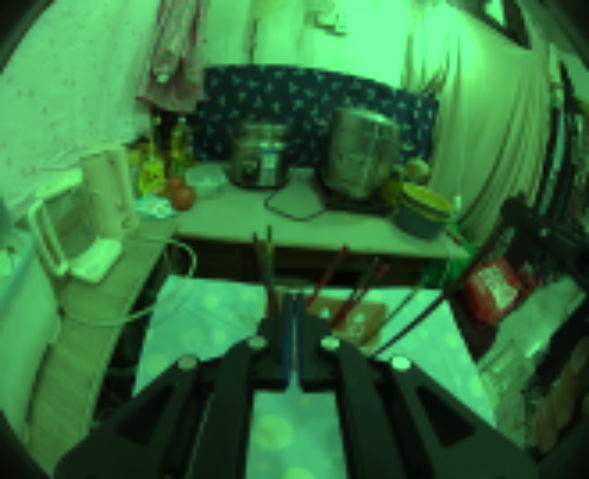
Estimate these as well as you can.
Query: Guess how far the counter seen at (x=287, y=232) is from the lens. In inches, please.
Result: 26.4
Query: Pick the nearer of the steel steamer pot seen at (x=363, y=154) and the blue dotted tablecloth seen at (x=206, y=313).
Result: blue dotted tablecloth
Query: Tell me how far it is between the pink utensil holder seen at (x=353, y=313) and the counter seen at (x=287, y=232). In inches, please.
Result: 14.7
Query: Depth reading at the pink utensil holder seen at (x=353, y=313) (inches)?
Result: 13.6
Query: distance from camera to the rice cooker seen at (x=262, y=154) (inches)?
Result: 30.8
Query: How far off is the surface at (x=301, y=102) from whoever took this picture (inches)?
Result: 36.2
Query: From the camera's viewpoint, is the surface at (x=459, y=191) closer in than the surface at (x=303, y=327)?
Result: No
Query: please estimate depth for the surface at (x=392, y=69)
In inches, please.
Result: 35.4
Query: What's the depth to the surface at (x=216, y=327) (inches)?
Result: 16.2
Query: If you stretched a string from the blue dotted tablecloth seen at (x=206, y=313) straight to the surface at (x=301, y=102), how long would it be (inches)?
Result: 37.5
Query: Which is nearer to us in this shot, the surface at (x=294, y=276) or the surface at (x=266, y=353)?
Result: surface at (x=266, y=353)
